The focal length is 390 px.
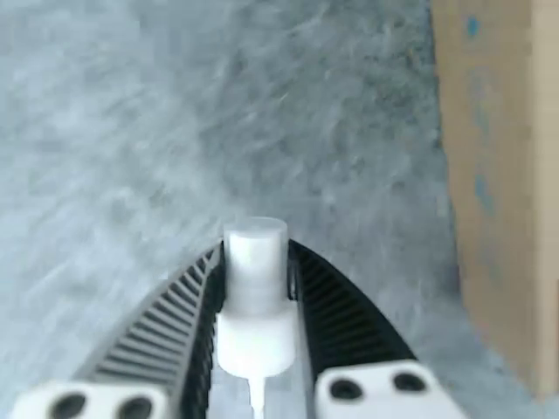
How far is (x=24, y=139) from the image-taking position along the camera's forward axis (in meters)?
0.14

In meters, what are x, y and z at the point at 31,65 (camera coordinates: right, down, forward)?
(-0.084, -0.050, 0.134)

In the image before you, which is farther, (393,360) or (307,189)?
(307,189)

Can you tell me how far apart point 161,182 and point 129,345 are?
0.242 ft

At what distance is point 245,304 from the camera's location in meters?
0.13

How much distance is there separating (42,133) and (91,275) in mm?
58

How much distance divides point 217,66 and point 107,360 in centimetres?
9.6

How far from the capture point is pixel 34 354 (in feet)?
0.58

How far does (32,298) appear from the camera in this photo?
167 mm

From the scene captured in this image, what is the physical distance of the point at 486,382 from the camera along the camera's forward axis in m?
0.18

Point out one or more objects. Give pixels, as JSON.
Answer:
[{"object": "cardboard box wall", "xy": [498, 174]}]

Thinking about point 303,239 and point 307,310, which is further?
point 303,239

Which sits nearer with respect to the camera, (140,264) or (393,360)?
(393,360)

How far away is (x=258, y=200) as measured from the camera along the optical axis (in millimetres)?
150

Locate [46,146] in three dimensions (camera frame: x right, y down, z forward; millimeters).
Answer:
(-85, -24, 144)

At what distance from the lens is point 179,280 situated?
0.373 ft

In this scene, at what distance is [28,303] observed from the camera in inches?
6.62

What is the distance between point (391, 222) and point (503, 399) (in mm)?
104
